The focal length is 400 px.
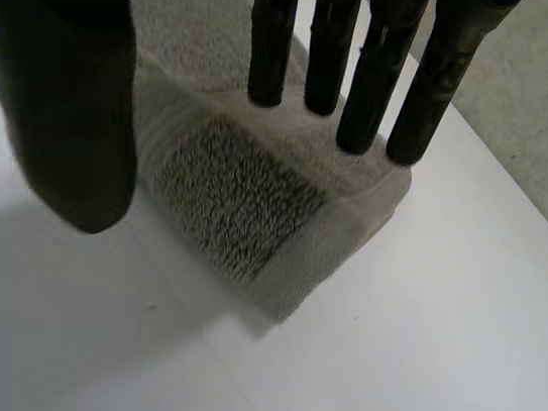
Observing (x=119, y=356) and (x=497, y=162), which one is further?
(x=497, y=162)

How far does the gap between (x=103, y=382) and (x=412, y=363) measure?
15.9 centimetres

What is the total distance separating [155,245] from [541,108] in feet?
1.820

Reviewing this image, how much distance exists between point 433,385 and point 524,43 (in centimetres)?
47.9

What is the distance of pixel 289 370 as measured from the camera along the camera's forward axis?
0.162 meters

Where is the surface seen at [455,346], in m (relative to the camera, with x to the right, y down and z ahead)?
(0.111, 0.087, 0.245)

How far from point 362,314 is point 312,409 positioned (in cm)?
6.2

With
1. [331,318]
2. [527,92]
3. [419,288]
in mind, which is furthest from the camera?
[527,92]

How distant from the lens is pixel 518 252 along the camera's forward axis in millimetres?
402

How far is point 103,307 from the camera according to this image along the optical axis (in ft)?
0.424

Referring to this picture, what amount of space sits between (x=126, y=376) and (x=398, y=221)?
20.8 cm

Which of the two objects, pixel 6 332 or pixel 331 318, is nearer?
pixel 6 332

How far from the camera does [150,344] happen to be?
0.133 meters

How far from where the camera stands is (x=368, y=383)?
0.611 feet

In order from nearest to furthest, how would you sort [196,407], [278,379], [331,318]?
1. [196,407]
2. [278,379]
3. [331,318]

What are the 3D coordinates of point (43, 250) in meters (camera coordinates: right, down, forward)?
(-0.074, 0.015, 0.126)

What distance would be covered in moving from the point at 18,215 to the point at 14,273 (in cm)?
2.0

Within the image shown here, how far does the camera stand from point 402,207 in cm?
29.3

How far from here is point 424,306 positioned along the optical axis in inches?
9.67

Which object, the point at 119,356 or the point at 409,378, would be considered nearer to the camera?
the point at 119,356

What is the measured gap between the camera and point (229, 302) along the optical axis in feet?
0.527

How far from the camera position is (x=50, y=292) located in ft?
0.400

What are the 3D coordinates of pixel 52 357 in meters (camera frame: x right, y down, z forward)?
(-0.064, 0.044, 0.114)
